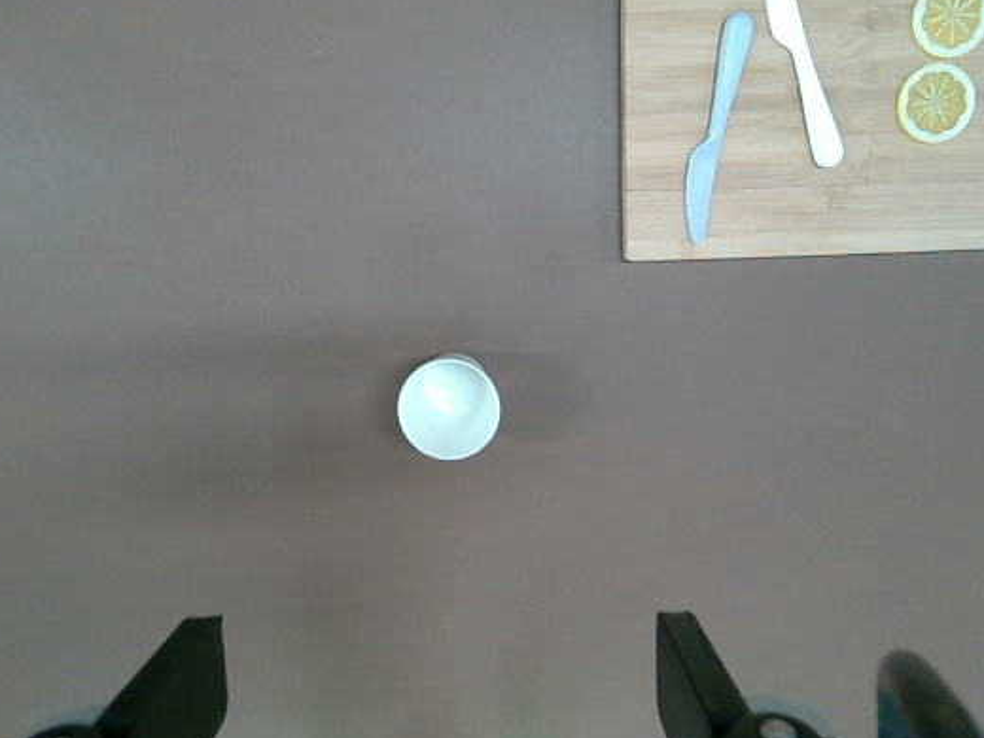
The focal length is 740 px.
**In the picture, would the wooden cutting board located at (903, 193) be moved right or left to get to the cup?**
left

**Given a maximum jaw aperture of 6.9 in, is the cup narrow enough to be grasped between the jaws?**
Yes

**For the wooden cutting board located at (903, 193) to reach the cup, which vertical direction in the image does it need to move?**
down

